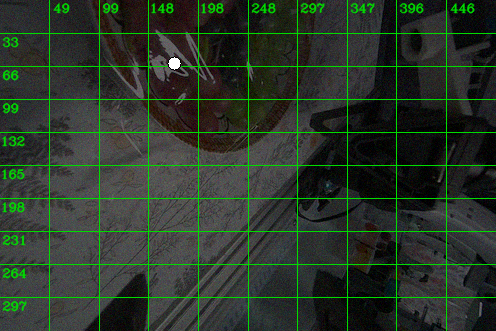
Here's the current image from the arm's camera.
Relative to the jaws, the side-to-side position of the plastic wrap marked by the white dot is 2.9 centimetres left.
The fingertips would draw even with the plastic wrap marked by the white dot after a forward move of 6.9 centimetres.
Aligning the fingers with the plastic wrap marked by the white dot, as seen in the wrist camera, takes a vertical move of 7.1 centimetres up.
